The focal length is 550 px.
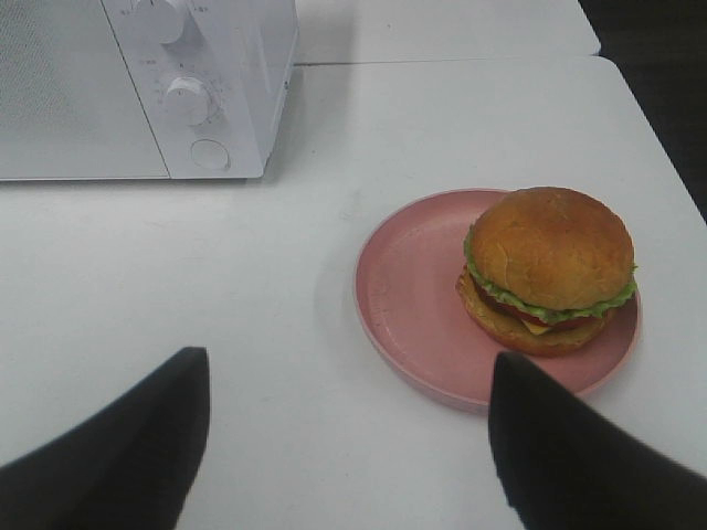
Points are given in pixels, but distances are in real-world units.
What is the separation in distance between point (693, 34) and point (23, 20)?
2.38 meters

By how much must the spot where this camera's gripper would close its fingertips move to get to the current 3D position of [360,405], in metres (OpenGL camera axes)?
(0.005, -0.079, -0.257)

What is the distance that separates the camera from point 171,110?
1.524ft

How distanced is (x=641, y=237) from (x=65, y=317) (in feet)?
1.58

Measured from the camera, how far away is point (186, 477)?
104 mm

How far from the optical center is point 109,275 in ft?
1.57

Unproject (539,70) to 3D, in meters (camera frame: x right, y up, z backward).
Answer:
(0.221, 0.208, -0.660)

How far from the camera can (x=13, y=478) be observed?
0.07 m

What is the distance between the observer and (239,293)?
455 mm

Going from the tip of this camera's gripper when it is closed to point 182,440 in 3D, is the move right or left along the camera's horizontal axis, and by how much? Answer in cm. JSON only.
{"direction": "left", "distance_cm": 3.1}

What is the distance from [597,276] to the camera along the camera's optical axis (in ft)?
1.16

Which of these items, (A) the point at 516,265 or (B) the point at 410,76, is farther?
(B) the point at 410,76

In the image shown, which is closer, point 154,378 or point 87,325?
point 154,378

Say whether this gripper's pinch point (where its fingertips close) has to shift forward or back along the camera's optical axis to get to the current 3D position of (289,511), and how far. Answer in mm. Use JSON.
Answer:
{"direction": "forward", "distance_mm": 214}

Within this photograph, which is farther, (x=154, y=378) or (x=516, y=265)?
(x=516, y=265)

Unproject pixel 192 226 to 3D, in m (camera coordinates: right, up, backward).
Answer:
(-0.149, 0.017, -0.513)

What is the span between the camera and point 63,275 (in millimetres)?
482

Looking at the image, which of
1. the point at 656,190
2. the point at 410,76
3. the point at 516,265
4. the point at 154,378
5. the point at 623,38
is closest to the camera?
the point at 154,378

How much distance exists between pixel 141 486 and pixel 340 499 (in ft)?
0.93

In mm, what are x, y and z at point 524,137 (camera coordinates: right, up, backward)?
(177, 111, -574)

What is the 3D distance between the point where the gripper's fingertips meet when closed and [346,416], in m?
0.27

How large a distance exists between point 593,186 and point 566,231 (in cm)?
19.1

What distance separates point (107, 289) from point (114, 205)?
4.22 inches

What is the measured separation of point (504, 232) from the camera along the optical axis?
37.1 centimetres

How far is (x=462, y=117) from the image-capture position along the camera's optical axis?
604 mm

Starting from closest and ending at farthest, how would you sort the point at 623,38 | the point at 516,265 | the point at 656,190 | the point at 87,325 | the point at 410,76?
the point at 516,265
the point at 87,325
the point at 656,190
the point at 410,76
the point at 623,38

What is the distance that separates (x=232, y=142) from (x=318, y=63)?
25.1 centimetres
